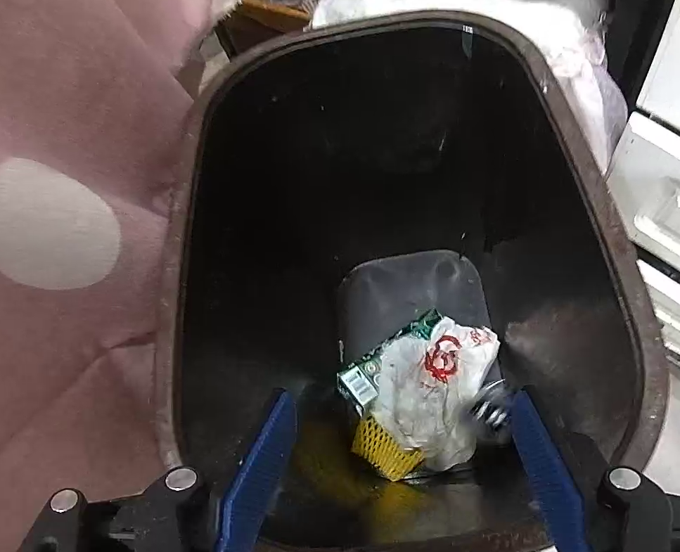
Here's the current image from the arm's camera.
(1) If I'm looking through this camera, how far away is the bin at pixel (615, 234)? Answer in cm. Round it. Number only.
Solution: 15
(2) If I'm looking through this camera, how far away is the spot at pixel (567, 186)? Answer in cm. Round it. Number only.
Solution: 18
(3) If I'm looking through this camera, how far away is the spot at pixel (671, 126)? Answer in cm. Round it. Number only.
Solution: 28
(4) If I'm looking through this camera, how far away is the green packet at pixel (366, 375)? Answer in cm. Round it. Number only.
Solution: 38
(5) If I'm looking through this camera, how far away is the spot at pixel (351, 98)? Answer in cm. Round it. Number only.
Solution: 29
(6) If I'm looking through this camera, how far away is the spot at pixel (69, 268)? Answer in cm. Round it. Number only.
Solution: 16
